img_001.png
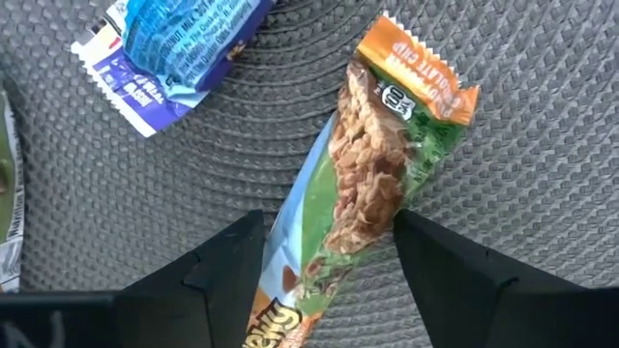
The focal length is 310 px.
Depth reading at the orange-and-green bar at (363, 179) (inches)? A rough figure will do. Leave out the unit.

4

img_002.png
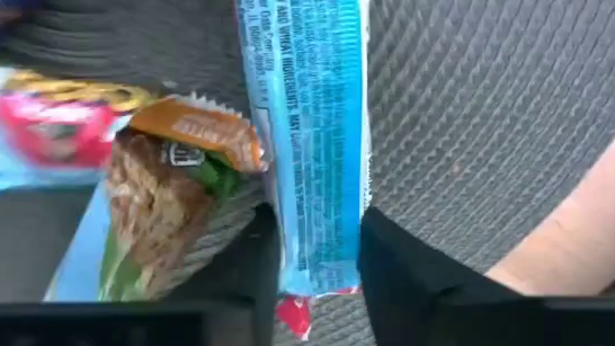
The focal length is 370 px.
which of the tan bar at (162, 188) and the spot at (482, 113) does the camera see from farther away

spot at (482, 113)

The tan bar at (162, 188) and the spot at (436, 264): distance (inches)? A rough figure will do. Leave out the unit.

3

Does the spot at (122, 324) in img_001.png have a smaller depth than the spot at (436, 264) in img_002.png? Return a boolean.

True

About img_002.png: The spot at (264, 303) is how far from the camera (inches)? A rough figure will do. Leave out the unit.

3

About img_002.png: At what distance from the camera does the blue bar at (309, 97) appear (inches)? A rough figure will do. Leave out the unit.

3

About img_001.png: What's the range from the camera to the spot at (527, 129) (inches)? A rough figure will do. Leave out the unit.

4

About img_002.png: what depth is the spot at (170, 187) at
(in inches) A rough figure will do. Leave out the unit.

4

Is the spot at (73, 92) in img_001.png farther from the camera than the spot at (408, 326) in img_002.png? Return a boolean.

True

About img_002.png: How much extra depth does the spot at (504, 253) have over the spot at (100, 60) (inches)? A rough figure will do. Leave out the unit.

2

